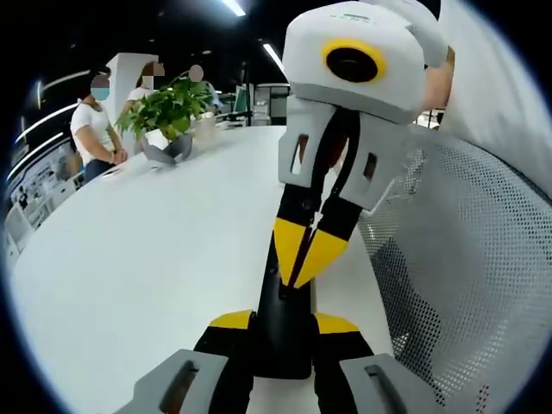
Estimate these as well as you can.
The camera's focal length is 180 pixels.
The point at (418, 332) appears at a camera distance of 124 mm.
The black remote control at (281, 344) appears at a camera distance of 91 mm.
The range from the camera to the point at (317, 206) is 117 mm.
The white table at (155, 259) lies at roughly 166 mm from the camera.
